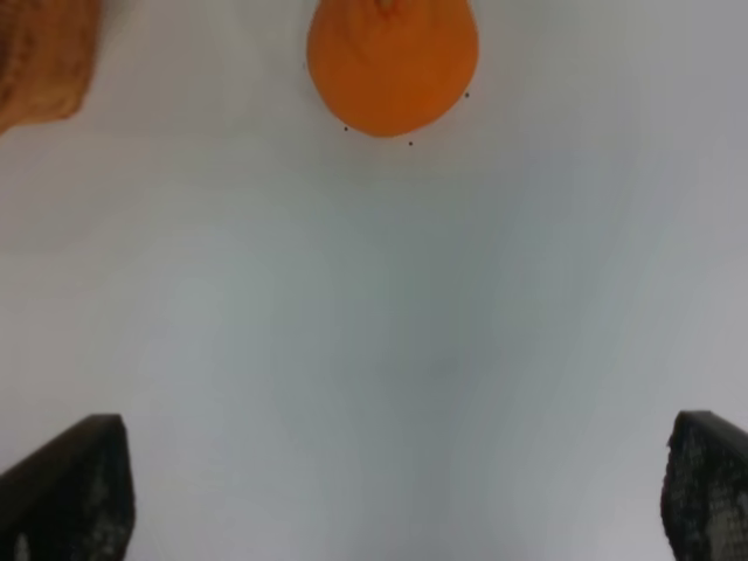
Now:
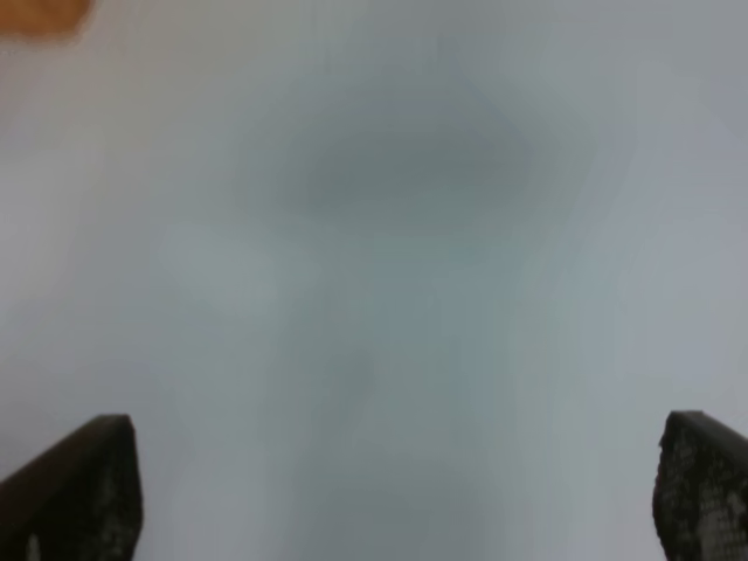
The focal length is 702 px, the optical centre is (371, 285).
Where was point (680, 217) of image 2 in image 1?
[724, 311]
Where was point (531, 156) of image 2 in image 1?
[569, 245]
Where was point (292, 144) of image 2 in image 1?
[323, 240]
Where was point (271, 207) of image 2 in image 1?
[308, 310]
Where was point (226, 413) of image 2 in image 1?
[285, 517]
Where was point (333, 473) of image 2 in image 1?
out of view
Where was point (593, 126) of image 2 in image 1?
[635, 209]
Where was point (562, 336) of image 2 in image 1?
[601, 438]
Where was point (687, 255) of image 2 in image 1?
[729, 352]
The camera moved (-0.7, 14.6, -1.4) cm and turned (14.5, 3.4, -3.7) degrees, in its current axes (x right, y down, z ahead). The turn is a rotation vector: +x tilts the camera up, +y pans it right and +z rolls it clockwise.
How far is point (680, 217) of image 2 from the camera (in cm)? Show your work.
Same point in image 1: (724, 311)
Lens distortion: small
Without the rotation = (724, 311) rotated by (-14.5, -3.4, 3.7) degrees = (680, 513)
Disparity in y = 513 - 217 = 296 px
Pixels from centre = 513 - 285 = 228 px
Depth = (focal length × move down - pixels from centre × move ahead) / disparity = (702 × 14.6 - 228 × (-1.4)) / 296 = (10249.2 - (-319.2)) / 296 = 10568.4 / 296 = 35.7 cm
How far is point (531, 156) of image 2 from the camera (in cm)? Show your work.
Same point in image 1: (569, 245)
Lens distortion: small
Without the rotation = (569, 245) rotated by (-14.5, -3.4, 3.7) degrees = (524, 435)
Disparity in y = 435 - 156 = 279 px
Pixels from centre = 435 - 285 = 150 px
Depth = (focal length × move down - pixels from centre × move ahead) / disparity = (702 × 14.6 - 150 × (-1.4)) / 279 = (10249.2 - (-210)) / 279 = 10459.2 / 279 = 37.5 cm
